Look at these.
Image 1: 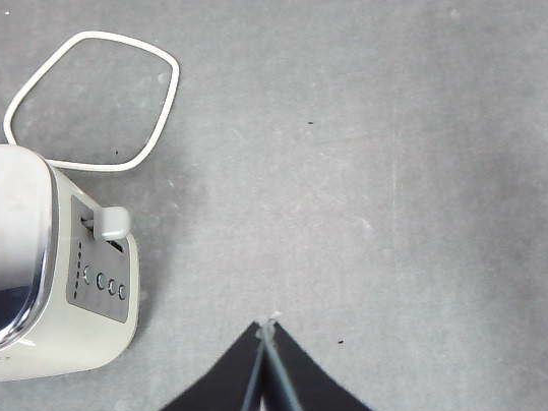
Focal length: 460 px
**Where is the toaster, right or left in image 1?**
left

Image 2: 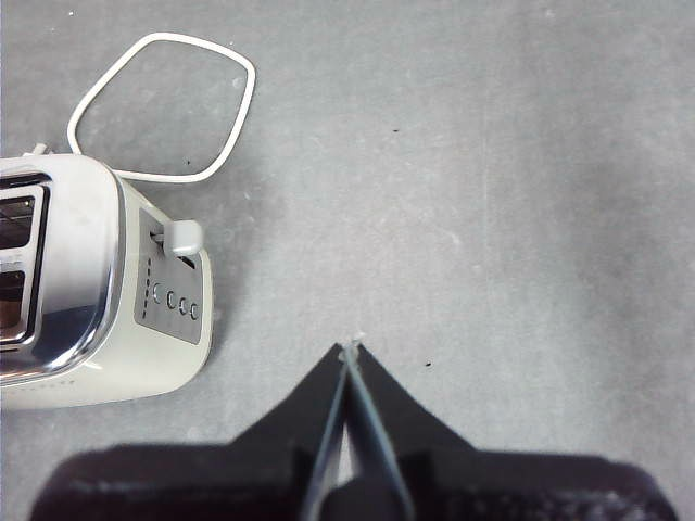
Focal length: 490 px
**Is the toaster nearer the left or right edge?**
left

